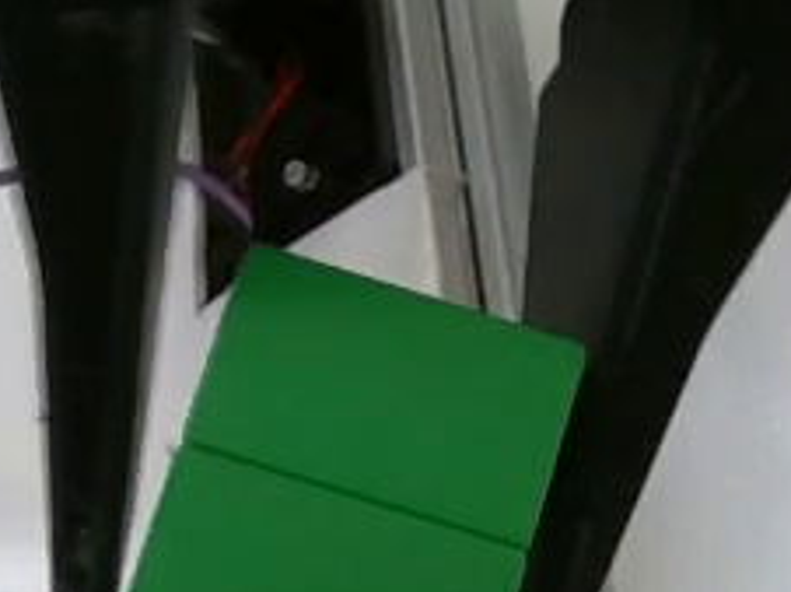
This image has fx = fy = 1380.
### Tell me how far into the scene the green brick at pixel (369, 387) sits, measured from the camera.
0.120 m

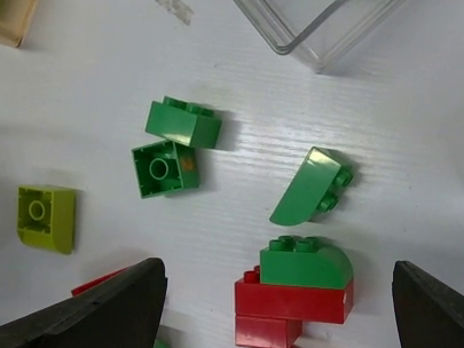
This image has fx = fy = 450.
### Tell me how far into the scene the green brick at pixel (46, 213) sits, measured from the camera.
0.307 m

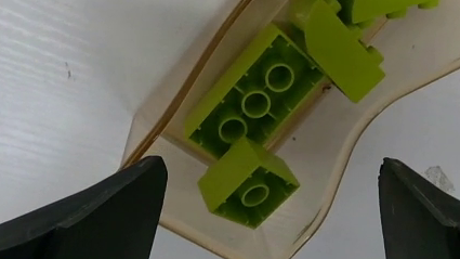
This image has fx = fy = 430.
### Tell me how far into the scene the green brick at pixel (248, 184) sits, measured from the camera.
0.186 m

